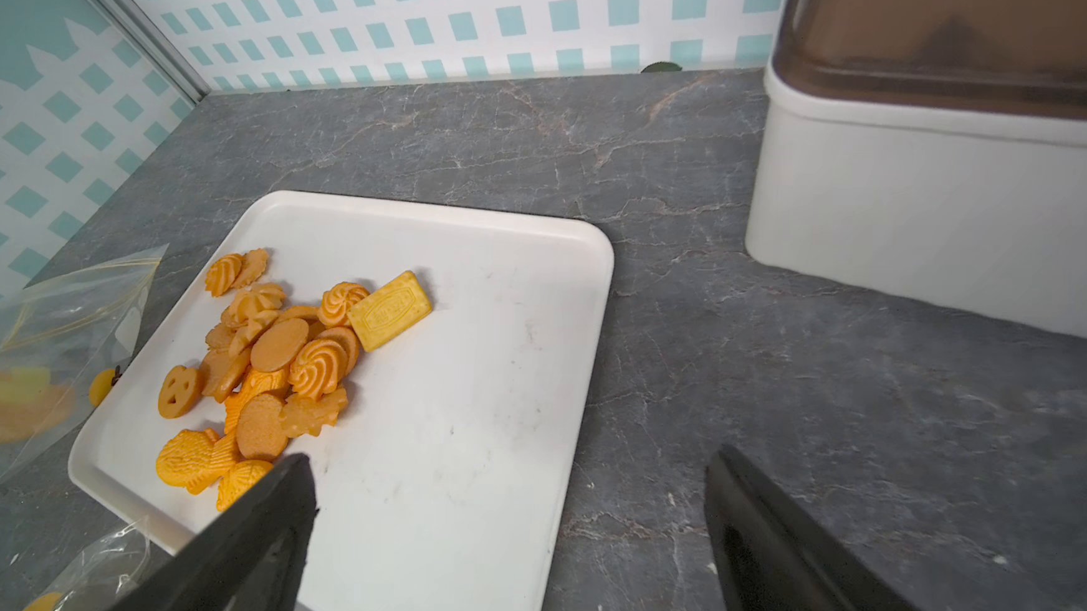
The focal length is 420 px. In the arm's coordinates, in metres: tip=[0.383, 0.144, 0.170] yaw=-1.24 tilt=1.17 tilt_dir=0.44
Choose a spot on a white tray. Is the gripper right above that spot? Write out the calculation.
White tray: at (440, 463)
Spot straight below the gripper: (588, 563)
Error right in the image ≈ -0.084 m
Error up in the image ≈ 0.048 m
Image right, in the arm's axes = (cos(yaw), sin(yaw)) = (cos(-1.24), sin(-1.24)) = (0.325, -0.946)
Image up, in the arm's axes = (-sin(yaw), cos(yaw)) = (0.946, 0.325)
Move = error right × image right + error up × image up = -0.084 × (0.325, -0.946) + 0.048 × (0.946, 0.325) = (0.018, 0.095) m
Target = tip + move = (0.383, 0.144) + (0.018, 0.095) = (0.401, 0.239) m
Distance to move = √(0.018² + 0.095²) = 0.097 m
Lined up (within 0.02 m)? 0.097 ≥ 0.02, so no
